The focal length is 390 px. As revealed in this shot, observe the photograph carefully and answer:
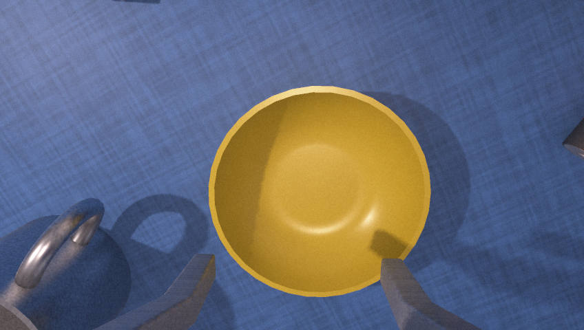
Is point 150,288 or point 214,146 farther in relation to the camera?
point 150,288

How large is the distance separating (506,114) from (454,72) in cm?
3.9

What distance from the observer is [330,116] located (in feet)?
0.694

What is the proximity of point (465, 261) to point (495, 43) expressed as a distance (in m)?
0.128

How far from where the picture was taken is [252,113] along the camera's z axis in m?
0.193

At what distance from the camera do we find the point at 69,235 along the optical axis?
0.180 m

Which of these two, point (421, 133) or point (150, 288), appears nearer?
point (421, 133)

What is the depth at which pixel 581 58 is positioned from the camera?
0.694 feet

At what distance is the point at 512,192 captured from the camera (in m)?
0.230

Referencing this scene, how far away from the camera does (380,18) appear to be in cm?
20.9

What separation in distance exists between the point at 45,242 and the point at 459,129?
21.5 centimetres

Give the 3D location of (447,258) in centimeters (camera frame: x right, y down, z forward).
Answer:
(9.5, 5.8, 24.1)

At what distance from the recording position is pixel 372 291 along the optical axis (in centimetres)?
24.8

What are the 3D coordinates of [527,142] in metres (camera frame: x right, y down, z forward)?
(0.133, -0.013, 0.223)

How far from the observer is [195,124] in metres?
0.225

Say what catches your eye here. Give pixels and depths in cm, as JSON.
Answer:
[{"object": "bowl", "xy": [319, 190], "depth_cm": 22.9}, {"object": "mug", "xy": [70, 278], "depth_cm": 19.8}]

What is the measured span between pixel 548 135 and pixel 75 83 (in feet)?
0.879
